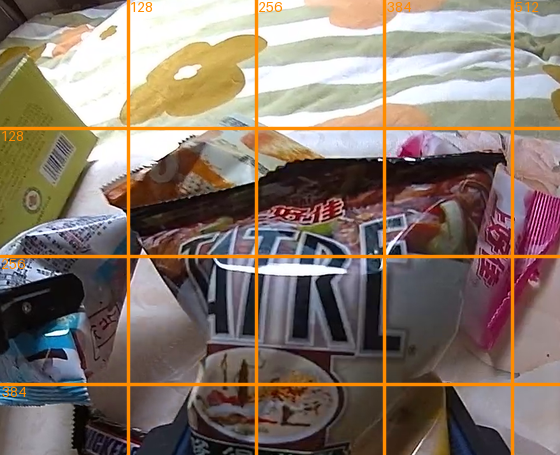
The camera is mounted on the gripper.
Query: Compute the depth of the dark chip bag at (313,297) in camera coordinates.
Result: Approx. 79 millimetres.
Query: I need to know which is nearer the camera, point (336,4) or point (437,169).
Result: Point (437,169).
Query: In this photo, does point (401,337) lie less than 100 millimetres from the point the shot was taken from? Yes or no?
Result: Yes.
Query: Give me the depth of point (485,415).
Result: Approx. 144 millimetres.
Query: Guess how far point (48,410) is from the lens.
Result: Approx. 220 millimetres.
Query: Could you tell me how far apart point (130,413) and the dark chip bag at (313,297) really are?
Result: Approx. 178 millimetres.
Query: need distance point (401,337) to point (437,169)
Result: Approx. 48 millimetres.
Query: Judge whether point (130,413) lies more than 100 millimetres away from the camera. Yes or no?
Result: Yes.
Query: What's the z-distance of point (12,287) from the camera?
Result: Approx. 138 millimetres.
